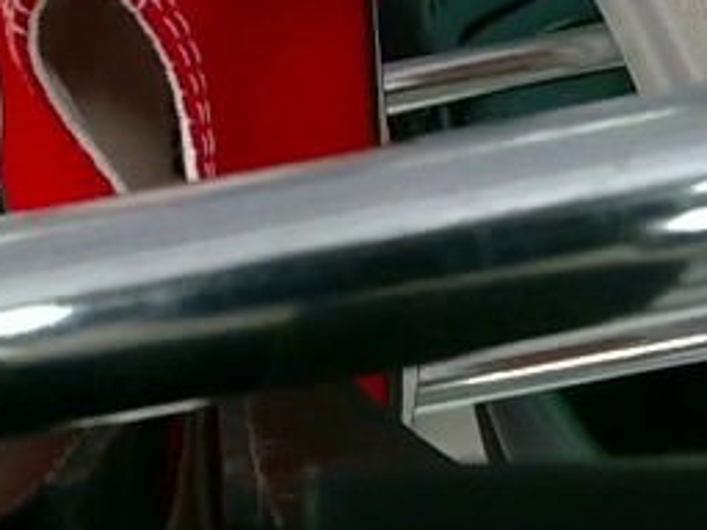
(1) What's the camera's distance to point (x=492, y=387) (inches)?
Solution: 8.2 inches.
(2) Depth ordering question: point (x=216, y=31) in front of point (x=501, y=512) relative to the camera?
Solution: Nope.
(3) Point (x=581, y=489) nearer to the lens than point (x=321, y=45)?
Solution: Yep.
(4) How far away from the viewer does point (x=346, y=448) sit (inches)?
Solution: 3.2 inches.
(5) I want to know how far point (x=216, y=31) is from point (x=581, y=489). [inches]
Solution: 4.6 inches.
